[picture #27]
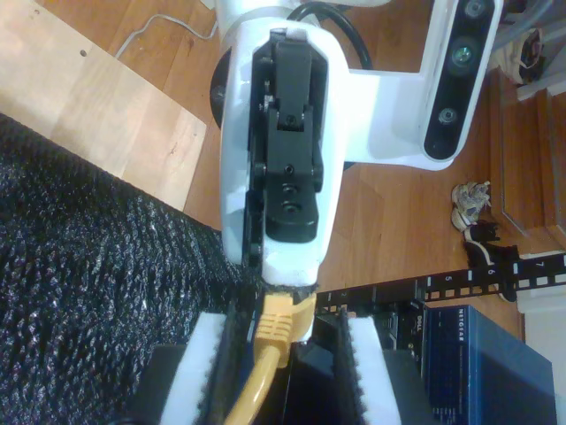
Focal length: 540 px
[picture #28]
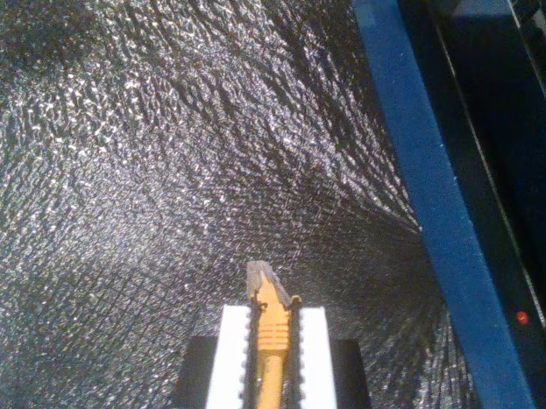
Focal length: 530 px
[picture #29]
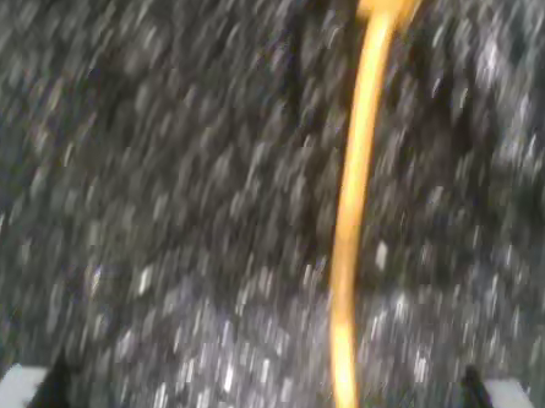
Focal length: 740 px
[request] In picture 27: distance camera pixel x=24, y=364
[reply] 0.4 meters from the camera.
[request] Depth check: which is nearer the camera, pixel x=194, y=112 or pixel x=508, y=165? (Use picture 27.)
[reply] Pixel x=194, y=112, I think.
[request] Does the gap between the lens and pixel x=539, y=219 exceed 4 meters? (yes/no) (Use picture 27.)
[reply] no
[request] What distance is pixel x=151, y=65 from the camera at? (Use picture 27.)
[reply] Its depth is about 1.8 meters.
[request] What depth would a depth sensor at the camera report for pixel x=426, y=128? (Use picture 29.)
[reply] It's about 0.2 meters away.
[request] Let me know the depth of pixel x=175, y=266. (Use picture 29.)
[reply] It's roughly 0.2 meters from the lens.
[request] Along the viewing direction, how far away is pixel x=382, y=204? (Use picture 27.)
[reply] Approximately 2.5 meters.
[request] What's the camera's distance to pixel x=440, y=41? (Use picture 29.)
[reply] Looks like 0.2 meters.
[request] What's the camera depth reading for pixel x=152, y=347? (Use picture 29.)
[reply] About 0.2 meters.
